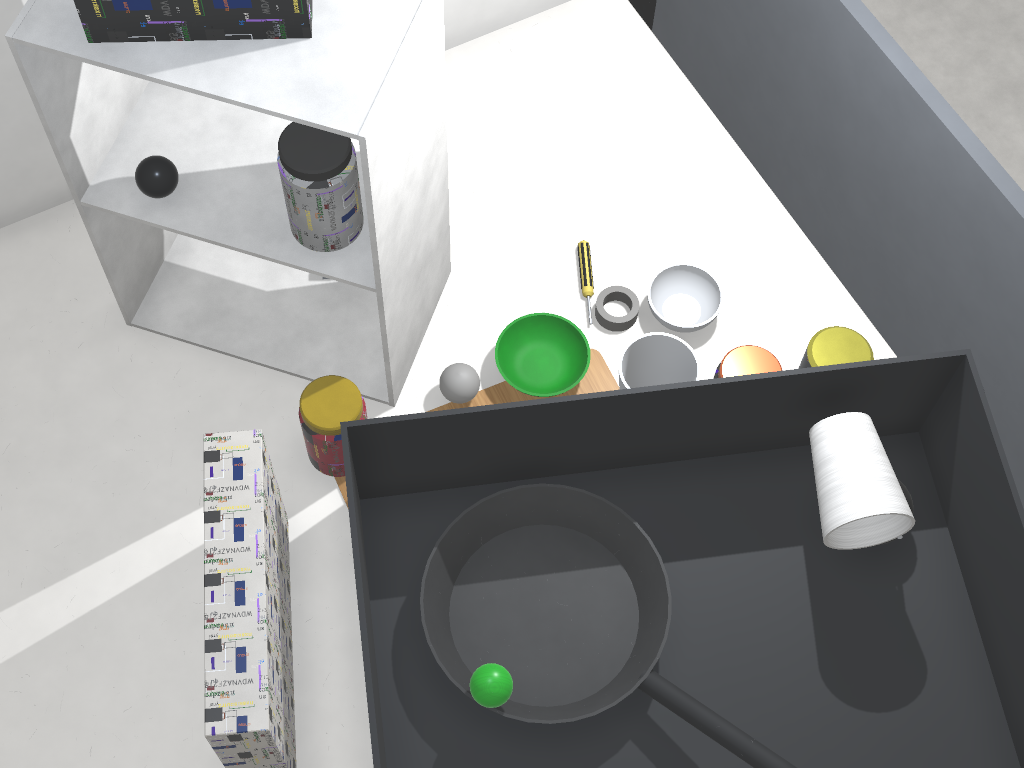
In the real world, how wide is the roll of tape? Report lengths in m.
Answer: Approximately 0.05 m
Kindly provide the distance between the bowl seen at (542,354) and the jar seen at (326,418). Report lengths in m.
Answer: Approximately 0.27 m
